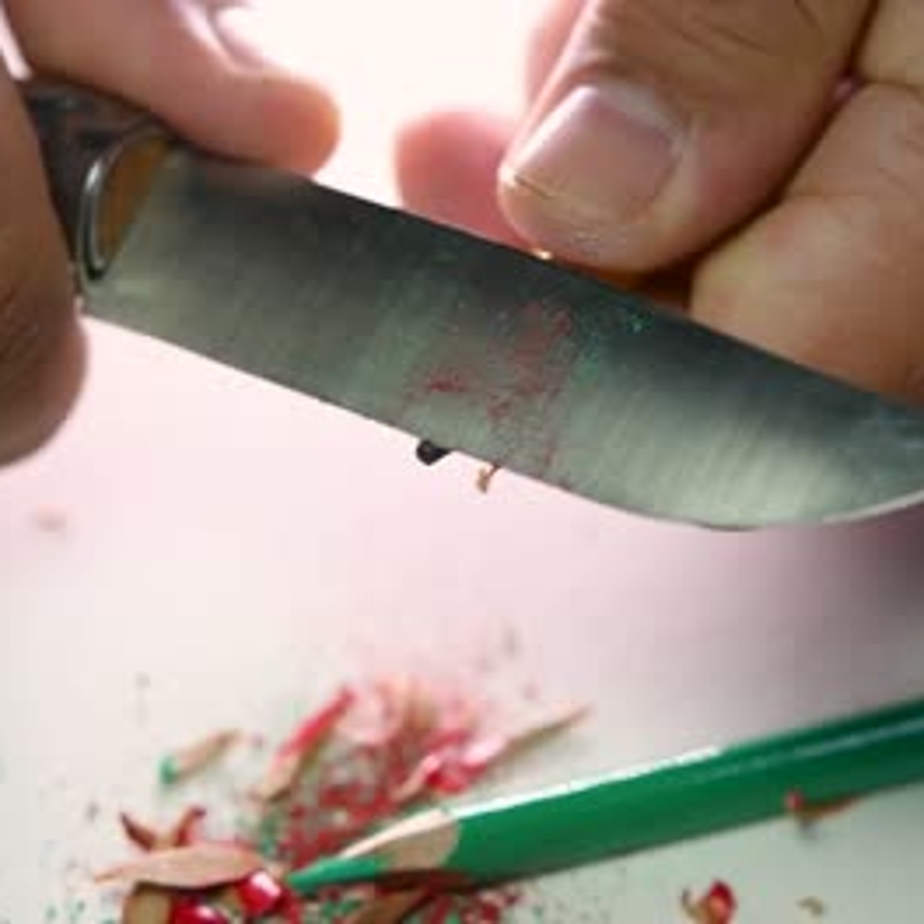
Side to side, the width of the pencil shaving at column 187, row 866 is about 0.004 meters.
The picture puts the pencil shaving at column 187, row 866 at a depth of 0.282 meters.
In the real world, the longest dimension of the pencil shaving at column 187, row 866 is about 0.016 meters.
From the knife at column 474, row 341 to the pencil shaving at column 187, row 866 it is 0.058 meters.
